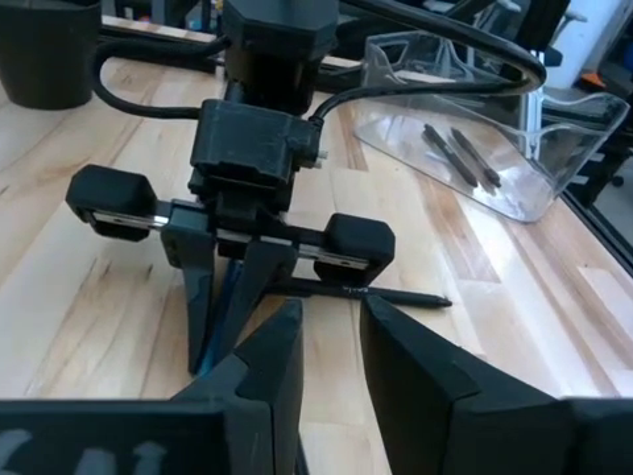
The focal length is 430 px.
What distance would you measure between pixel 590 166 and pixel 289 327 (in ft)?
2.581

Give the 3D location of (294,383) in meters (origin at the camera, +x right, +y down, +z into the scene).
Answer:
(-0.004, 0.026, 0.076)

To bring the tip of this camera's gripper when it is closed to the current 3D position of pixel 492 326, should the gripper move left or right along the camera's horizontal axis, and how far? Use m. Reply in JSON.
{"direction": "right", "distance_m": 0.123}

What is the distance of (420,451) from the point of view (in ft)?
0.228

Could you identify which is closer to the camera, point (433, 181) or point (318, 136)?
point (318, 136)

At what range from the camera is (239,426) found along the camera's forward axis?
0.037 meters

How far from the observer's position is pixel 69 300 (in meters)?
0.249

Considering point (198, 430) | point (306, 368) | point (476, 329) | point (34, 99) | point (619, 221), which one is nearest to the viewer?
point (198, 430)

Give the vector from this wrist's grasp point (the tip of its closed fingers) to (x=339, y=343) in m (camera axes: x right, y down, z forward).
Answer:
(0.011, 0.047, 0.160)

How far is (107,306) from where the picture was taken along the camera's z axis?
0.252m

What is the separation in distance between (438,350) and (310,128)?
0.151 meters

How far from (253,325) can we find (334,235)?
0.079m

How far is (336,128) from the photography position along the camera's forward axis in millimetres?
533

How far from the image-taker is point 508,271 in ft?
1.218

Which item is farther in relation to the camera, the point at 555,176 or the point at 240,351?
the point at 555,176

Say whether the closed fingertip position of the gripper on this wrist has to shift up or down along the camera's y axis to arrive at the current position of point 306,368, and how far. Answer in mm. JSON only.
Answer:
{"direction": "down", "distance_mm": 57}

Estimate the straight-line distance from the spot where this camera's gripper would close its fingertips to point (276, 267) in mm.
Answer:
130

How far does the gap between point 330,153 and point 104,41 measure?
1.187 feet

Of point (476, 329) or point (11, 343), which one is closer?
point (11, 343)

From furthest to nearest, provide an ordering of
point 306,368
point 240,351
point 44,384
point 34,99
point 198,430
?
point 34,99, point 306,368, point 44,384, point 240,351, point 198,430

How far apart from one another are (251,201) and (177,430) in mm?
205

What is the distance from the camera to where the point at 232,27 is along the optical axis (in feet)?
0.692

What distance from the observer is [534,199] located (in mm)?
454

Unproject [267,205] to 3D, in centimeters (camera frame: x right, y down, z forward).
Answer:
(-2.8, -1.8, 24.0)

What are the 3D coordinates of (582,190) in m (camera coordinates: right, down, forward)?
(0.441, -0.078, 0.735)

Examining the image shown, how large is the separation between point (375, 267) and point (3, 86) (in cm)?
42.5

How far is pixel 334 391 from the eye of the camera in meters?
0.242
